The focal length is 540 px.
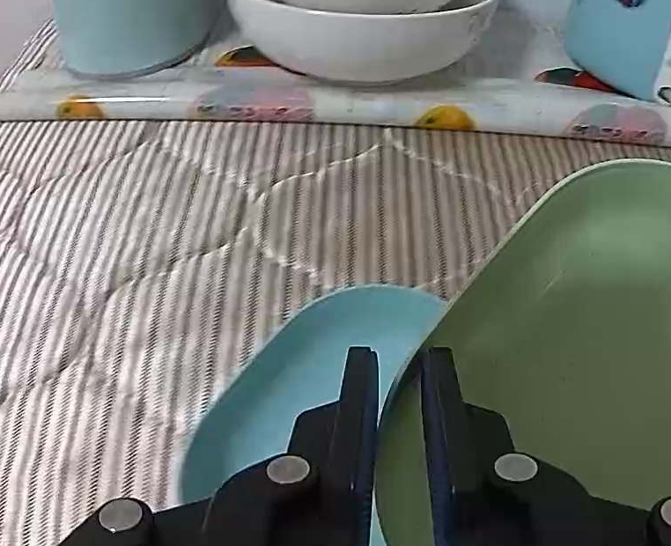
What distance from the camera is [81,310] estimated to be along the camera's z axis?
26.1cm

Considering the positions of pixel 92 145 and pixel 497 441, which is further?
pixel 92 145

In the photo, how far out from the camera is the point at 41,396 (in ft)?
0.76

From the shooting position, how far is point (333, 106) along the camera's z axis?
327 mm

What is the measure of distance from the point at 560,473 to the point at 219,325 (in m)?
0.20

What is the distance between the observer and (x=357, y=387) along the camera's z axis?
4.11 inches

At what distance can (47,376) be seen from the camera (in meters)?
0.24

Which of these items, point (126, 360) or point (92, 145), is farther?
point (92, 145)

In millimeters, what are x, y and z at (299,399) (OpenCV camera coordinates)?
(-15, 52, 221)

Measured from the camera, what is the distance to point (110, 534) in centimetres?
6.8

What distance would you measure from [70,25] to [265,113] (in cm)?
17.3

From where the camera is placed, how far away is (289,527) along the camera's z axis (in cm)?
7.5

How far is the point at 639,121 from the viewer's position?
32.1 centimetres

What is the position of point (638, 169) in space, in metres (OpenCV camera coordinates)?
(0.087, -0.029, 0.136)

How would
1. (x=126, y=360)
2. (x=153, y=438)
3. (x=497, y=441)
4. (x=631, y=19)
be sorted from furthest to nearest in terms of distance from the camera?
(x=631, y=19) > (x=126, y=360) > (x=153, y=438) > (x=497, y=441)

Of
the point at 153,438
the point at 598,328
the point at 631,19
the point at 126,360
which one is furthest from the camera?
the point at 631,19

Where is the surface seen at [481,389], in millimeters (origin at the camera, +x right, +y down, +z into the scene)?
(37, 30, 134)

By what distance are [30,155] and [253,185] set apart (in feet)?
0.54

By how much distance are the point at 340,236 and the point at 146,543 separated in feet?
0.76

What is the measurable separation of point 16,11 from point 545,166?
1.751 feet

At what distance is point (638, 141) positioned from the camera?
0.33 meters

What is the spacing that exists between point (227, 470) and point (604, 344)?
147 millimetres

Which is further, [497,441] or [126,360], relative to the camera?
[126,360]
